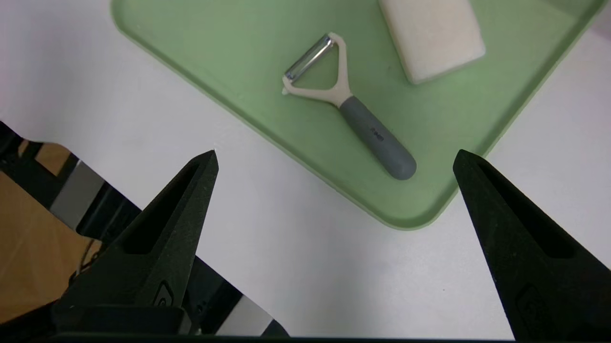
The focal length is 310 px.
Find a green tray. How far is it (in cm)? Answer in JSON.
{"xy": [230, 42], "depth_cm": 30.1}
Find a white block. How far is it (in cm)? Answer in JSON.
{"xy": [433, 26], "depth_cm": 24.4}
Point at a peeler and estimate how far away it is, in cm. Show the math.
Location: (393, 156)
Endpoints: (304, 54), (415, 171)
Size in pixels = √((415 - 304)² + (171 - 54)²) = 161 px
True size ≈ 14.5 cm
Distance = focal length × true size / size in pixels = 310 × 14.5 / 161 = 27.9 cm
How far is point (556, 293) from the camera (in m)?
0.066
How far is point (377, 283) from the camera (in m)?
0.285
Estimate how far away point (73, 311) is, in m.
0.059
